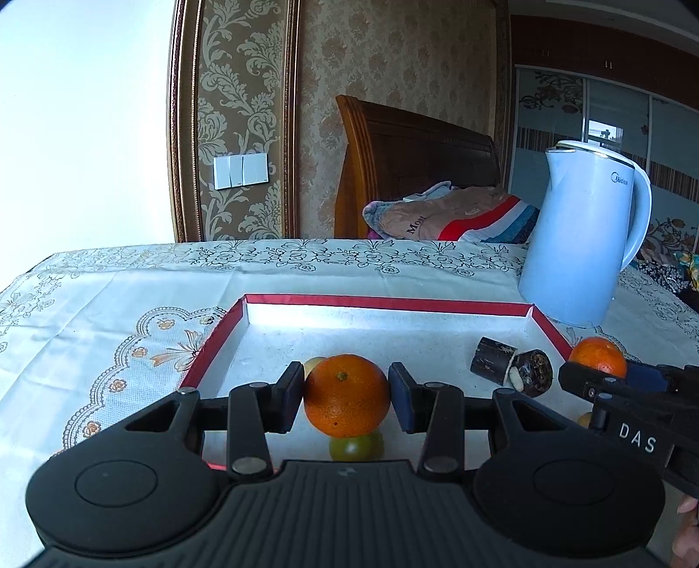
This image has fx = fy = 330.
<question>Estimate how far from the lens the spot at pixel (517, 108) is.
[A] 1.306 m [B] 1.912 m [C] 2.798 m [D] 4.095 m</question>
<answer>[C] 2.798 m</answer>
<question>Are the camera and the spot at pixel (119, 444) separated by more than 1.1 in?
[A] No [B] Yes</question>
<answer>[B] Yes</answer>
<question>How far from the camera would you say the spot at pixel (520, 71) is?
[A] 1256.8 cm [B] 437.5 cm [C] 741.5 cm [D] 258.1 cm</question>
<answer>[D] 258.1 cm</answer>
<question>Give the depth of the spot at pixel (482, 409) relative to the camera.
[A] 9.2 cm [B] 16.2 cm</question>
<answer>[A] 9.2 cm</answer>
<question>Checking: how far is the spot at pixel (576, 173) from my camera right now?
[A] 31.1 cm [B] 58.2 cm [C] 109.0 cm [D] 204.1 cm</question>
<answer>[A] 31.1 cm</answer>
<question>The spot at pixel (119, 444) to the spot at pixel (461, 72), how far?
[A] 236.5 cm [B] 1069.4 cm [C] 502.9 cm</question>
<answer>[A] 236.5 cm</answer>
